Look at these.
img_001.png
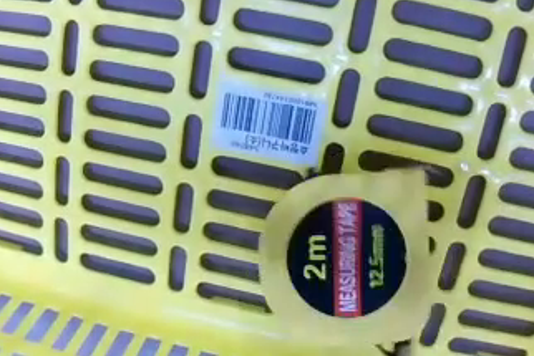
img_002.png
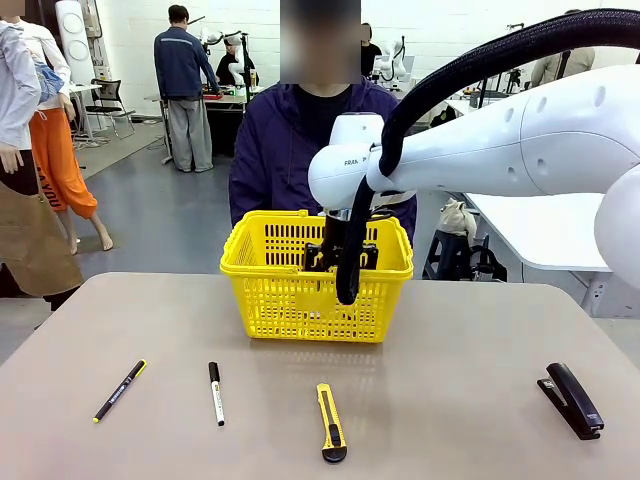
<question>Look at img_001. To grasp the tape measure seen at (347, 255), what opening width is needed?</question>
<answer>It measures about 5.8 cm.</answer>
